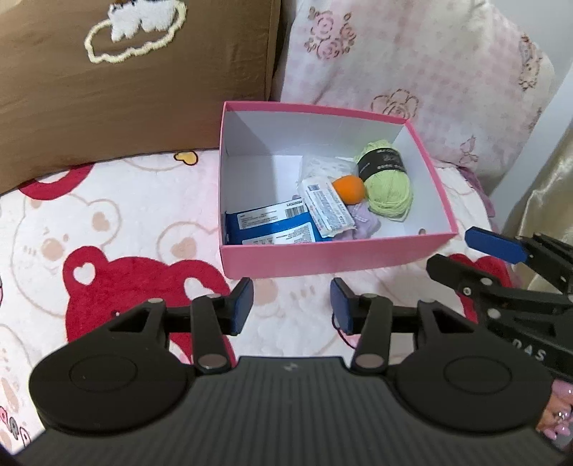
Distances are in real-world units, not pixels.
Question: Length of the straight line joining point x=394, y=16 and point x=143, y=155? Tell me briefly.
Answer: 17.5 in or so.

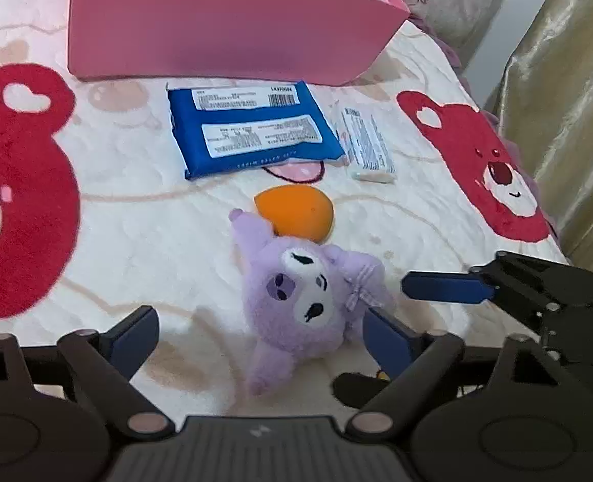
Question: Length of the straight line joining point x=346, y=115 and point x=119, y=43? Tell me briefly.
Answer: 8.0 in or so.

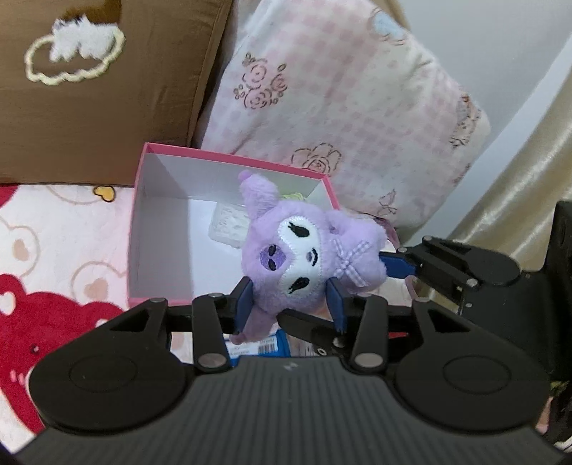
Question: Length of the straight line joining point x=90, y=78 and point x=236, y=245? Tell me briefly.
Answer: 12.8 in or so.

